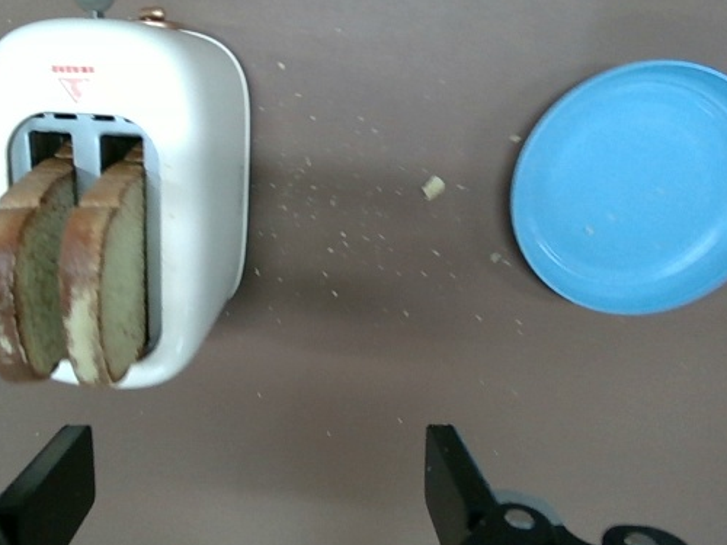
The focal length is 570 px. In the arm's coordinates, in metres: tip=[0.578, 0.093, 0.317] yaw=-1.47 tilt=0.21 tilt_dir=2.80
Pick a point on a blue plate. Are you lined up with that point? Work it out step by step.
Blue plate: pixel (636, 178)
Spot straight below the gripper: (319, 192)
Offset right in the picture ≈ 0.252 m
Offset up in the picture ≈ 0.013 m
Picture right, in the arm's axes = (cos(yaw), sin(yaw)) = (cos(-1.47), sin(-1.47)) = (0.101, -0.995)
Picture up, in the arm's axes = (-sin(yaw), cos(yaw)) = (0.995, 0.101)
Move = offset right × picture right + offset up × picture up = 0.252 × (0.101, -0.995) + 0.013 × (0.995, 0.101) = (0.038, -0.249) m
New position = tip + move = (0.578, 0.093) + (0.038, -0.249) = (0.616, -0.156) m
Distance to move = √(0.038² + (-0.249)²) = 0.252 m
Lined up (within 0.02 m)? 0.252 ≥ 0.02, so no
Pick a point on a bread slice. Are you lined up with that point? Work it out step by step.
Bread slice: pixel (19, 233)
Spot straight below the gripper: (319, 192)
Offset right in the picture ≈ -0.129 m
Offset up in the picture ≈ 0.031 m, after correcting for the viewing angle (in raw pixels, the point is below the landing spot)
Picture right, in the arm's axes = (cos(yaw), sin(yaw)) = (cos(-1.47), sin(-1.47)) = (0.101, -0.995)
Picture up, in the arm's axes = (-sin(yaw), cos(yaw)) = (0.995, 0.101)
Move = offset right × picture right + offset up × picture up = -0.129 × (0.101, -0.995) + 0.031 × (0.995, 0.101) = (0.018, 0.131) m
New position = tip + move = (0.578, 0.093) + (0.018, 0.131) = (0.596, 0.224) m
Distance to move = √(0.018² + 0.131²) = 0.132 m
Lined up (within 0.02 m)? 0.132 ≥ 0.02, so no
